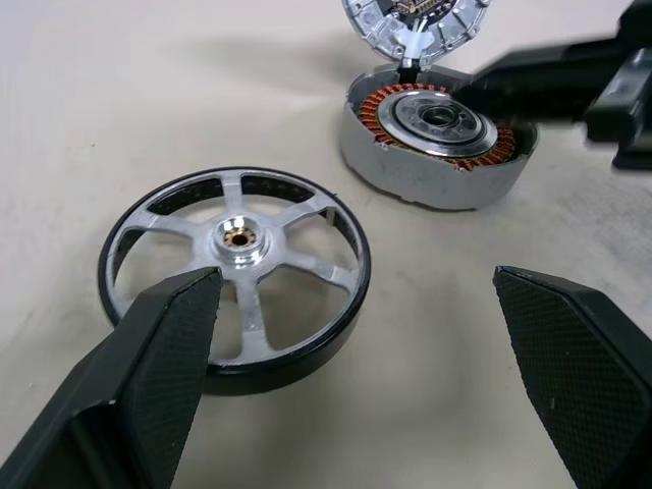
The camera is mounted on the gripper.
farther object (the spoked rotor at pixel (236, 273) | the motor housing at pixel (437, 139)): The motor housing.
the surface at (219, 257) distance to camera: 0.122 metres.
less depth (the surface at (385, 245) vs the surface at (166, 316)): The surface at (166, 316).
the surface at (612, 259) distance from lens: 0.169 metres.
